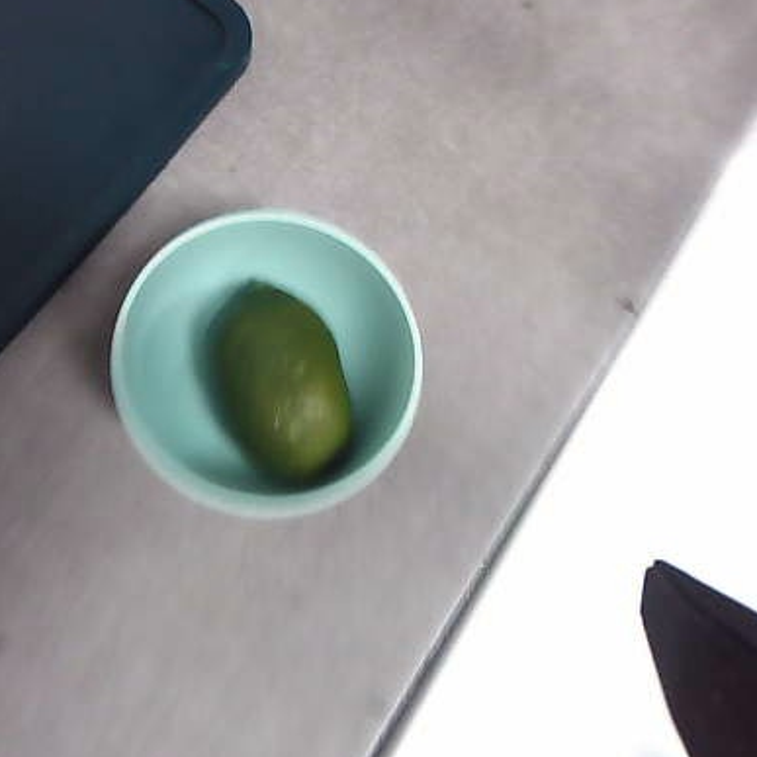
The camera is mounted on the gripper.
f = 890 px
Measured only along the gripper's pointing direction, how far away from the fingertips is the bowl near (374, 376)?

About 240 millimeters, forward only.

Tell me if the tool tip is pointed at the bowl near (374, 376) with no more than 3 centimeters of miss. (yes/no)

No

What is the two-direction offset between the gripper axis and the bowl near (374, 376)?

The gripper should go 22 millimeters to the right and 58 millimeters down.

